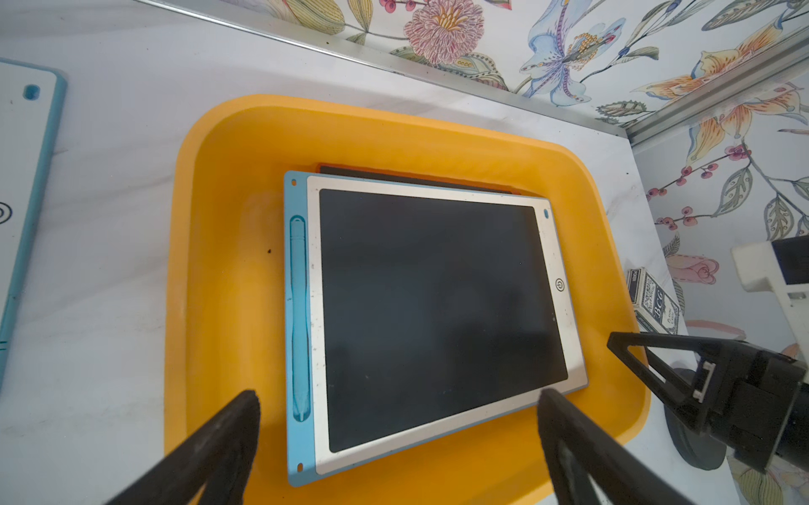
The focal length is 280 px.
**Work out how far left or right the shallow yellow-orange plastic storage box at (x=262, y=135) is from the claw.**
Left by 88mm

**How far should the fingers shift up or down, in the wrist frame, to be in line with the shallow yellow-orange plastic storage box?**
Up by 66mm

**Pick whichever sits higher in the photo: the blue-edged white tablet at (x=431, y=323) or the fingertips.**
The blue-edged white tablet at (x=431, y=323)

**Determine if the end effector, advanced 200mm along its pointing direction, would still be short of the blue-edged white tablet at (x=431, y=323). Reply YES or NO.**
NO

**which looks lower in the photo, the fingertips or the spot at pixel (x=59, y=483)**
The spot at pixel (x=59, y=483)

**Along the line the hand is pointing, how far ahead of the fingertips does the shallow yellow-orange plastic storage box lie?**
128mm

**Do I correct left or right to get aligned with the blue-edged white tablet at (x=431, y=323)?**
Right

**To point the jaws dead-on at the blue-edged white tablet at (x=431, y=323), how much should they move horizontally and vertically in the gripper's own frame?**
Right by 25mm, down by 67mm

